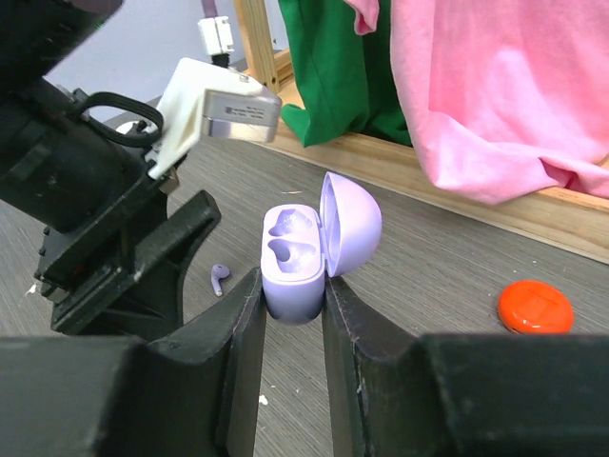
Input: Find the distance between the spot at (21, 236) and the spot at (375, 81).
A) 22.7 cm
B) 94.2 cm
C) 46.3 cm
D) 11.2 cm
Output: C
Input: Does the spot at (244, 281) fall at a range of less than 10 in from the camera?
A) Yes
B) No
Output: A
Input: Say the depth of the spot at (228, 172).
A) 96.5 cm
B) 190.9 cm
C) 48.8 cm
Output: C
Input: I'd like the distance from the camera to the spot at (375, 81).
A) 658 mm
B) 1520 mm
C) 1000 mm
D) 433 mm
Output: D
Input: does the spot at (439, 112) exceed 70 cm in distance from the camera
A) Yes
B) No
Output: B
